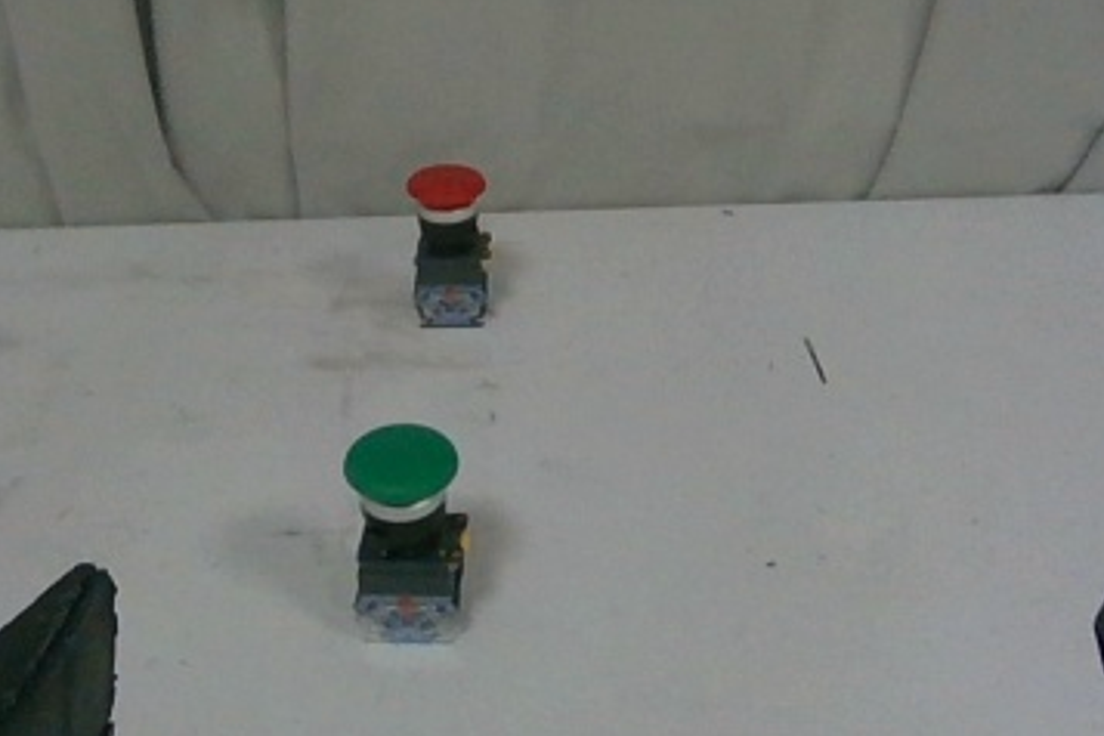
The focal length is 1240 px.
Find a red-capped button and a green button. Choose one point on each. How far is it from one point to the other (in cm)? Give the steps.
Red-capped button: pixel (446, 187), depth ≈ 57.9 cm
Green button: pixel (397, 465), depth ≈ 40.1 cm
Offset in the image plane ≈ 10.7 cm
Depth offset = 57.9 - 40.1 = 17.8 cm
Total distance = √(offset in the image plane² + depth offset²) = √(10.7² + 17.8²) = 20.8 cm
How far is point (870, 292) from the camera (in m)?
0.630
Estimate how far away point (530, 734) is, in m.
0.400
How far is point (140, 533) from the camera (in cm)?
48.7
